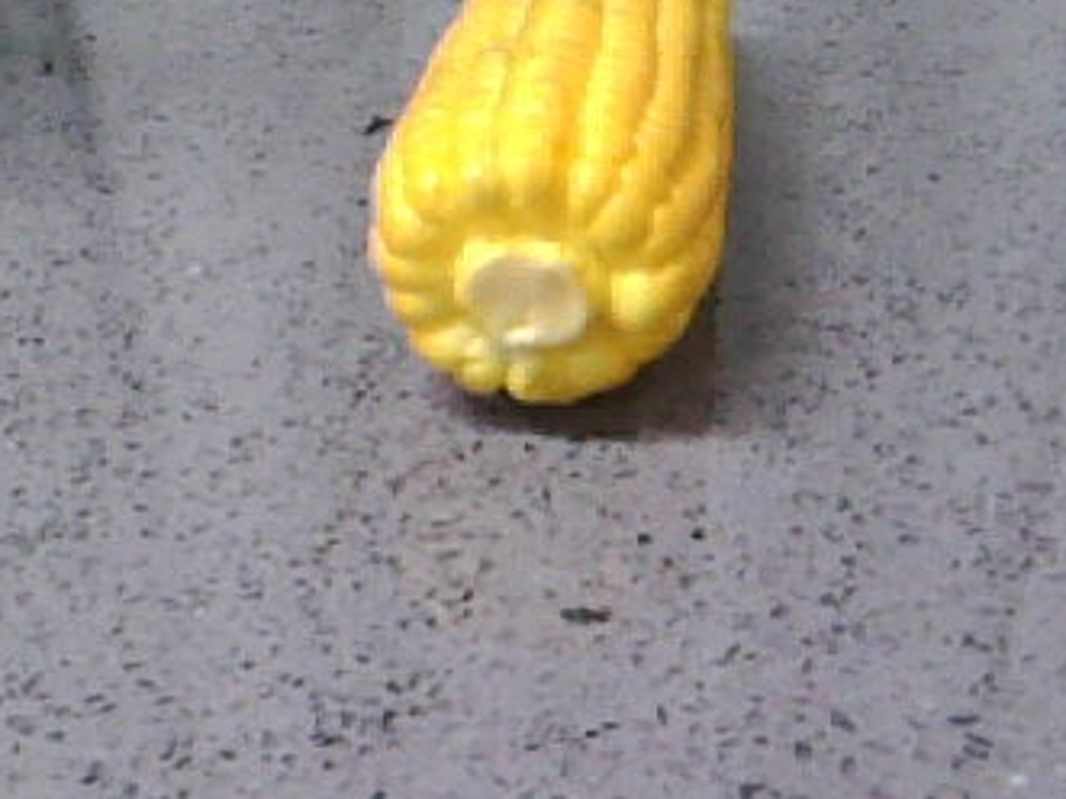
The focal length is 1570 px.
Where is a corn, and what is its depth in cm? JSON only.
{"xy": [561, 127], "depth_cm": 21.5}
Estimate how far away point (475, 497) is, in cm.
22.4
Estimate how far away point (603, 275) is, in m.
0.218
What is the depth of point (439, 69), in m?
0.241
